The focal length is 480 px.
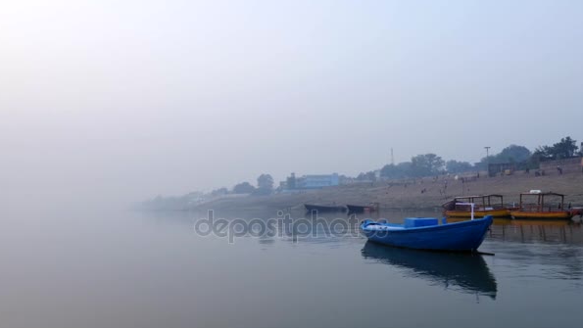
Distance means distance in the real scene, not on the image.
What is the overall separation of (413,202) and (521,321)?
62.9 m

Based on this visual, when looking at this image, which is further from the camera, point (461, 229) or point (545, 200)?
point (545, 200)

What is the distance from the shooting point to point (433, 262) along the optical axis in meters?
23.6

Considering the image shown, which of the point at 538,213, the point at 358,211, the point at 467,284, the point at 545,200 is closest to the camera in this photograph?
the point at 467,284

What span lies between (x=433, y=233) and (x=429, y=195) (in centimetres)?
5310

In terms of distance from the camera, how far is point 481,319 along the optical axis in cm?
1406

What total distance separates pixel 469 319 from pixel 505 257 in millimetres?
10787

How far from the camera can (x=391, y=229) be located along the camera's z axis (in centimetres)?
2843

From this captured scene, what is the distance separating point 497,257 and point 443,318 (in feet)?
35.7

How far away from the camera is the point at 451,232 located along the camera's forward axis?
24903 mm

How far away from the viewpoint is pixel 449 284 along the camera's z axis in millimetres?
18897

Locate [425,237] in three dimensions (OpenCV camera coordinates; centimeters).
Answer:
(731, 401, 2617)

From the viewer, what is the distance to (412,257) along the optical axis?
25.8m

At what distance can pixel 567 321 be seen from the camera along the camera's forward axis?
1339 cm

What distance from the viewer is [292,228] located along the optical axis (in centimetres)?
4739

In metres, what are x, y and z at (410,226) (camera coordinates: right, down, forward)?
(6.87, 3.64, 27.84)

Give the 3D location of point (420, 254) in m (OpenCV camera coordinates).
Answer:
(7.09, 4.94, 26.32)

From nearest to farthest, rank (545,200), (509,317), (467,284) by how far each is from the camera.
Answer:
(509,317) → (467,284) → (545,200)

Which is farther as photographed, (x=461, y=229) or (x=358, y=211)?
(x=358, y=211)

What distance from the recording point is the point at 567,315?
13.9m

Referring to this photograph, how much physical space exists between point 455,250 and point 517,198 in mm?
39125

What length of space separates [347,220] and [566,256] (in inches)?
1392
